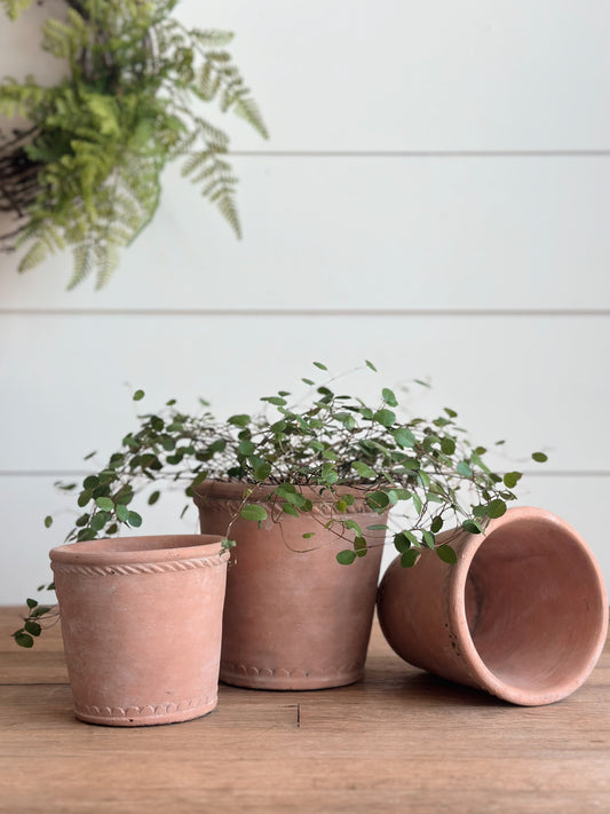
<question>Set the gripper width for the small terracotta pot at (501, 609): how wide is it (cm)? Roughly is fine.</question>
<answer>13 centimeters</answer>
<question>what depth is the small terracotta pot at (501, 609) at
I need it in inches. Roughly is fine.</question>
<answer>40 inches</answer>
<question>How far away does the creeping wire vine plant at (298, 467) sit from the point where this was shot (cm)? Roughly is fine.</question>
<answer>94 centimeters</answer>
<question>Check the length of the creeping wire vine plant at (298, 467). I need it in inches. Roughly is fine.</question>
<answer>14 inches</answer>
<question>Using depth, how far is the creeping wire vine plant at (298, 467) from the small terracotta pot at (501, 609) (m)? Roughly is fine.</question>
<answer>0.21 meters</answer>
